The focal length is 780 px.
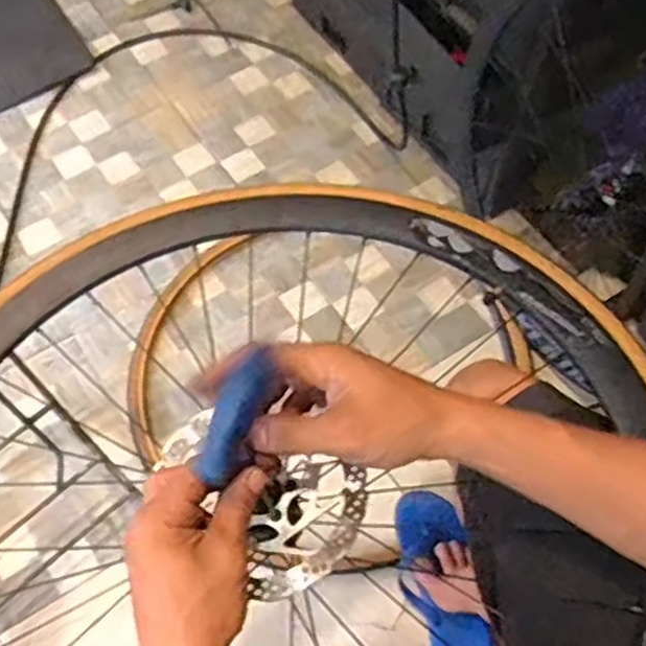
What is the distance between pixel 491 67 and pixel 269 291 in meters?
0.499

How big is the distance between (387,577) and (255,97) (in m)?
1.006

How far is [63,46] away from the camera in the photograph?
172.3cm

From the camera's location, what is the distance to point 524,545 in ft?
1.935

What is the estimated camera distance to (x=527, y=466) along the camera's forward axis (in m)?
0.452

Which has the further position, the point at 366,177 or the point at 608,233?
the point at 366,177

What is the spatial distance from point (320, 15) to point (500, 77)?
0.596 metres

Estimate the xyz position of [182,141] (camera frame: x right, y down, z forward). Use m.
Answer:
(-0.275, -0.354, 1.562)

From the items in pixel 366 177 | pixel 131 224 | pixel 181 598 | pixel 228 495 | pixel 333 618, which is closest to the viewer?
pixel 181 598

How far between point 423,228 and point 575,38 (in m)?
0.518

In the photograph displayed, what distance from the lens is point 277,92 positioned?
5.320 feet

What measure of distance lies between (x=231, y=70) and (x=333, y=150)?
0.290 meters

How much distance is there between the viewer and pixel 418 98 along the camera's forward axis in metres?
1.479

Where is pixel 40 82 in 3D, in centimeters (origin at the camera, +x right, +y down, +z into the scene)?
(-59.2, -50.3, 168.6)

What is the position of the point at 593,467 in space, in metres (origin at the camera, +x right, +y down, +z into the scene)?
(0.157, 0.084, 0.440)

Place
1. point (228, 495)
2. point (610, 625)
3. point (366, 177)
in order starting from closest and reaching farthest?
point (228, 495)
point (610, 625)
point (366, 177)

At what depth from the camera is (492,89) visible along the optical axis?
1.249 m

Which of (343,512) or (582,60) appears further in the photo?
(582,60)

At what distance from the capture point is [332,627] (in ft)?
3.376

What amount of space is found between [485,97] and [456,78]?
5.8 centimetres

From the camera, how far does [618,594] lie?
1.750 ft

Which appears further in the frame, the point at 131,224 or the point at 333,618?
the point at 333,618

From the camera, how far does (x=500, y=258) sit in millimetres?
688
